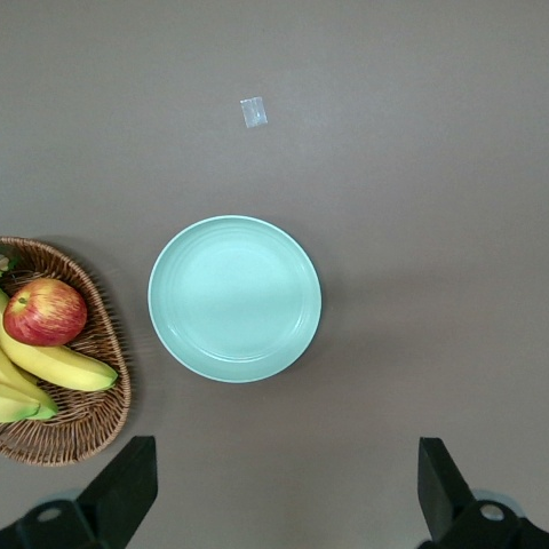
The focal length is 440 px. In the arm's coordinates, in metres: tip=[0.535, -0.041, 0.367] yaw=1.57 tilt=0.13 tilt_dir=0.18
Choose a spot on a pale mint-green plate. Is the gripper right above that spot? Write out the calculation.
Pale mint-green plate: at (233, 286)
Where the gripper would land: (300, 268)
Error right in the picture ≈ -0.080 m
Error up in the picture ≈ -0.022 m
Picture right, in the arm's axes = (cos(yaw), sin(yaw)) = (cos(1.57), sin(1.57)) = (0.001, 1.000)
Picture up, in the arm's axes = (-sin(yaw), cos(yaw)) = (-1.000, 0.001)
Move = error right × picture right + error up × picture up = -0.080 × (0.001, 1.000) + (-0.022) × (-1.000, 0.001) = (0.022, -0.080) m
New position = tip + move = (0.535, -0.041) + (0.022, -0.080) = (0.557, -0.121) m
Length of the move = √(0.022² + (-0.080)²) = 0.083 m
Lined up (within 0.02 m)? 0.083 ≥ 0.02, so no
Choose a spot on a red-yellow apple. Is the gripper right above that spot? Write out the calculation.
Red-yellow apple: at (45, 315)
Where the gripper would land: (300, 268)
Error right in the picture ≈ -0.263 m
Error up in the picture ≈ -0.029 m
Picture right, in the arm's axes = (cos(yaw), sin(yaw)) = (cos(1.57), sin(1.57)) = (0.001, 1.000)
Picture up, in the arm's axes = (-sin(yaw), cos(yaw)) = (-1.000, 0.001)
Move = error right × picture right + error up × picture up = -0.263 × (0.001, 1.000) + (-0.029) × (-1.000, 0.001) = (0.029, -0.263) m
New position = tip + move = (0.535, -0.041) + (0.029, -0.263) = (0.564, -0.304) m
Length of the move = √(0.029² + (-0.263)²) = 0.265 m
Lined up (within 0.02 m)? 0.265 ≥ 0.02, so no
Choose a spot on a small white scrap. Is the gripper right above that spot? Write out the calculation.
Small white scrap: at (253, 109)
Where the gripper would land: (300, 268)
Error right in the picture ≈ -0.047 m
Error up in the picture ≈ 0.179 m
Picture right, in the arm's axes = (cos(yaw), sin(yaw)) = (cos(1.57), sin(1.57)) = (0.001, 1.000)
Picture up, in the arm's axes = (-sin(yaw), cos(yaw)) = (-1.000, 0.001)
Move = error right × picture right + error up × picture up = -0.047 × (0.001, 1.000) + 0.179 × (-1.000, 0.001) = (-0.179, -0.047) m
New position = tip + move = (0.535, -0.041) + (-0.179, -0.047) = (0.356, -0.088) m
Length of the move = √((-0.179)² + (-0.047)²) = 0.185 m
Lined up (within 0.02 m)? 0.185 ≥ 0.02, so no
